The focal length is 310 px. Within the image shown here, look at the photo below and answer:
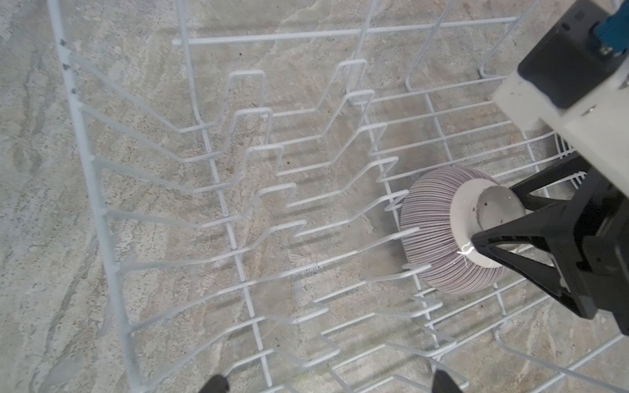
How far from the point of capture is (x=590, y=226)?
15.3 cm

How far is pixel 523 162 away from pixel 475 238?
0.205m

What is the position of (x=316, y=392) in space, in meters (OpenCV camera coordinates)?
(0.002, 0.155, 0.254)

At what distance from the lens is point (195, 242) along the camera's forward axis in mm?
260

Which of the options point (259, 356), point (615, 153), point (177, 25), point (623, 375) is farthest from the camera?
point (623, 375)

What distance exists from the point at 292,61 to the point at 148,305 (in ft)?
0.813

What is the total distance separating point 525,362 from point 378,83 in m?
0.318

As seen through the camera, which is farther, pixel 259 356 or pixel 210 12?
pixel 210 12

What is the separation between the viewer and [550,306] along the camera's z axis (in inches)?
13.11

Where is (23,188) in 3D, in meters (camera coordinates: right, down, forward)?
(-0.218, -0.005, 0.240)

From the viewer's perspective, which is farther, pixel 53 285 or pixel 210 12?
pixel 210 12

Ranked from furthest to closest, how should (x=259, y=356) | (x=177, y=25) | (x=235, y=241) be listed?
1. (x=177, y=25)
2. (x=235, y=241)
3. (x=259, y=356)

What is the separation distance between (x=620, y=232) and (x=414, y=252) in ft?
0.468

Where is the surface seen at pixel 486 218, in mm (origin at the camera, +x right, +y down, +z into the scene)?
(133, 16, 235)

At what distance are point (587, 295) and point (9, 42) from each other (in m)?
0.439

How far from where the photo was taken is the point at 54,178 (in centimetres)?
24.7

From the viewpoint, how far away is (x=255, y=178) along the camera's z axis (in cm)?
28.6

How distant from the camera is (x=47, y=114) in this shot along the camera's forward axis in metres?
0.257

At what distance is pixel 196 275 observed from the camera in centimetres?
25.4

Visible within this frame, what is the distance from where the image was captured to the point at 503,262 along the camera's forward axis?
21.8cm

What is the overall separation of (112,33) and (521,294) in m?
0.468

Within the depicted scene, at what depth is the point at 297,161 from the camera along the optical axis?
300 millimetres

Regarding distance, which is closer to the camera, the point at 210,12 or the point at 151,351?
the point at 151,351
